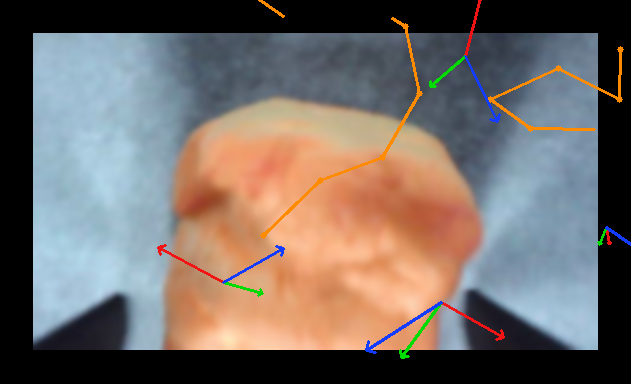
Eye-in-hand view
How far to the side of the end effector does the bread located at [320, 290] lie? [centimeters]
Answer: 0.3 cm to the right
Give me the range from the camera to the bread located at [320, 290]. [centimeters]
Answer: 8.6 cm
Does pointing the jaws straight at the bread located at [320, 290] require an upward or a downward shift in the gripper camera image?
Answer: up
